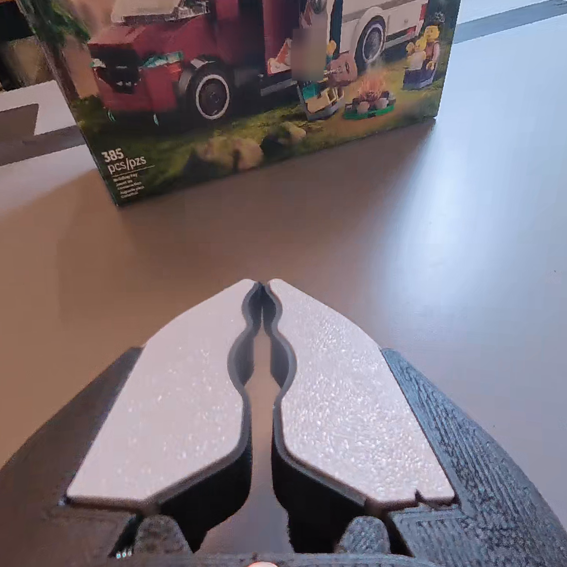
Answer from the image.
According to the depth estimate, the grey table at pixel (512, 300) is 8.2 inches from the camera.
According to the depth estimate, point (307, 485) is 2.6 inches from the camera.
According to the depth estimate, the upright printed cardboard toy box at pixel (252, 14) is 9.7 inches from the camera.
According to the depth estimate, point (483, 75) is 15.3 inches from the camera.
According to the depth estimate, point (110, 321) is 8.6 inches from the camera.
